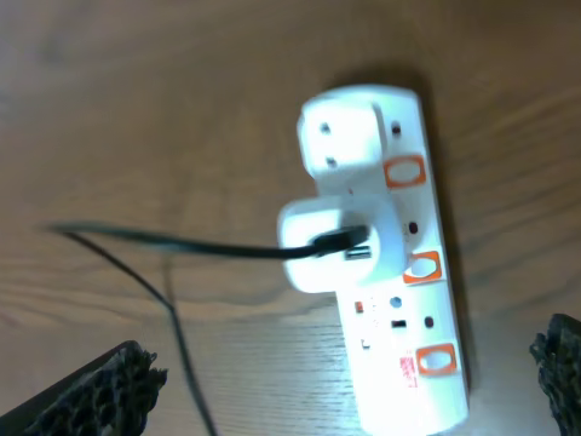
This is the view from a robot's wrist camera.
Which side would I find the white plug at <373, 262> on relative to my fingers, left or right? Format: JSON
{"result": "right"}
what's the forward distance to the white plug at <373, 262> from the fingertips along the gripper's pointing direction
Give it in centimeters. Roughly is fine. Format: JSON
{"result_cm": 10}
